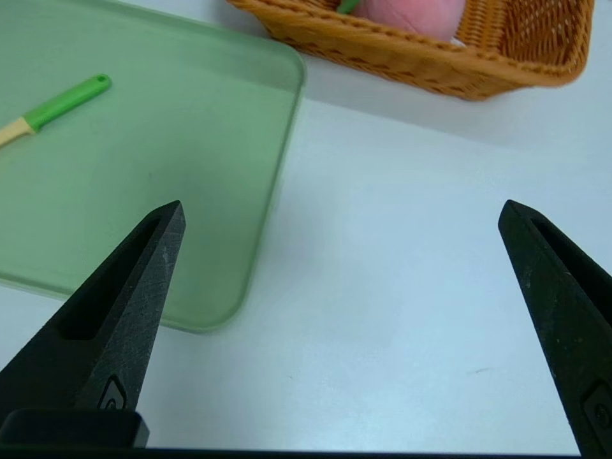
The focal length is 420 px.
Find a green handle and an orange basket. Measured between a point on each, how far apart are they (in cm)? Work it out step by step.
Green handle: at (62, 104), depth ≈ 34.9 cm
Orange basket: at (523, 37), depth ≈ 38.0 cm
Offset in the image plane ≈ 41.5 cm
Depth offset = 38.0 - 34.9 = 3.1 cm
Distance = √(offset in the image plane² + depth offset²) = √(41.5² + 3.1²) = 41.6 cm
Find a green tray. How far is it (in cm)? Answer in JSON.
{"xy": [178, 138], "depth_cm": 36.2}
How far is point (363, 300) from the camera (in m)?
0.339
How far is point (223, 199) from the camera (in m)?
0.351
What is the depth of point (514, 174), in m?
0.378
